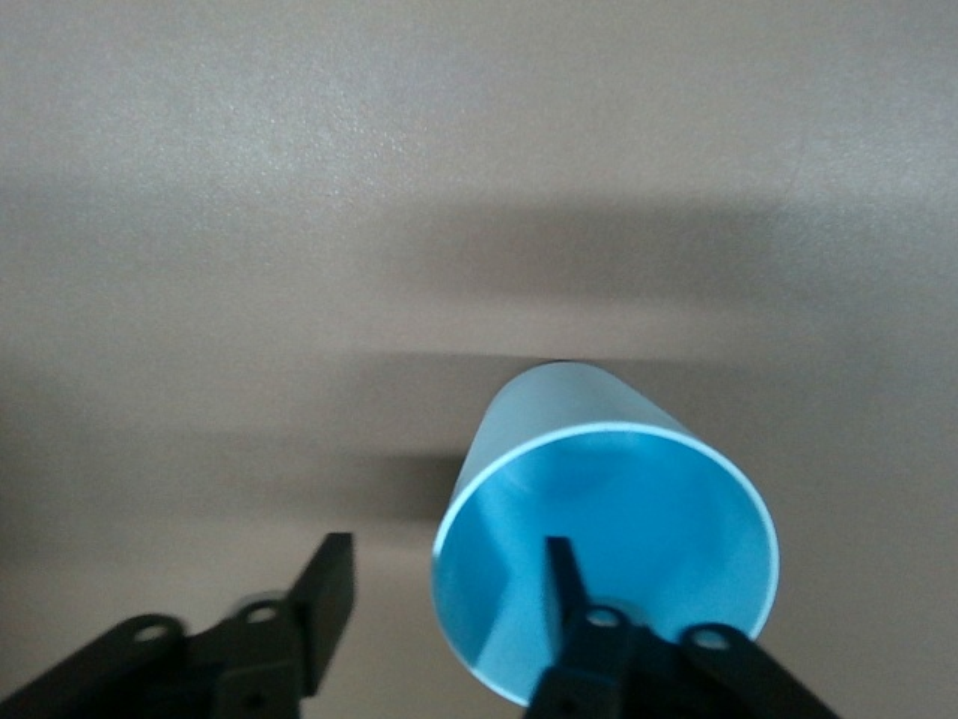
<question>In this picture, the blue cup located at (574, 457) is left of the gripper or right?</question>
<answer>The blue cup located at (574, 457)? right.</answer>
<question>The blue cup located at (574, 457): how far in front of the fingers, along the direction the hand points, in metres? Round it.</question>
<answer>Roughly 0.05 m ahead of the tips.</answer>
